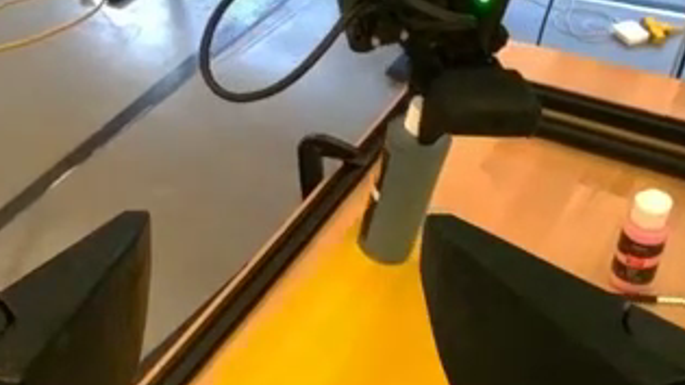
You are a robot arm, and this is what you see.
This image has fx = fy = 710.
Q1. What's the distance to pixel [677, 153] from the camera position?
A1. The camera is 79 centimeters from pixel [677, 153].

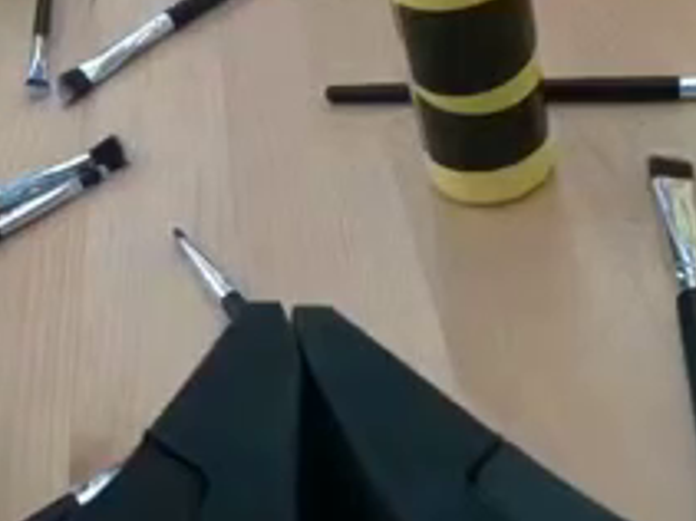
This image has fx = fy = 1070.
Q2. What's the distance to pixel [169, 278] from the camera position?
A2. The camera is 30 centimeters from pixel [169, 278].

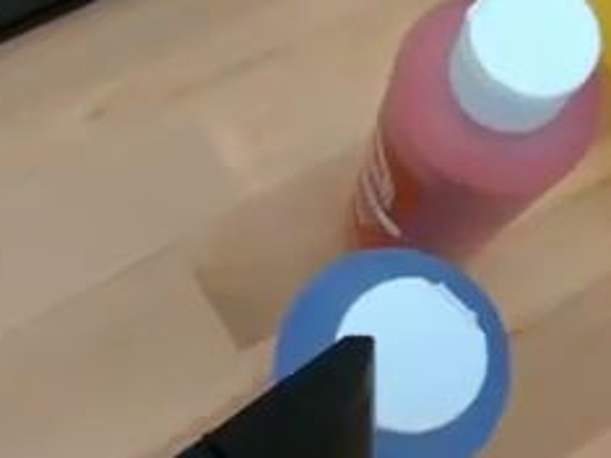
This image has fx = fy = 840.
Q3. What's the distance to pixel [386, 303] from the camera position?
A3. The camera is 15 centimeters from pixel [386, 303].

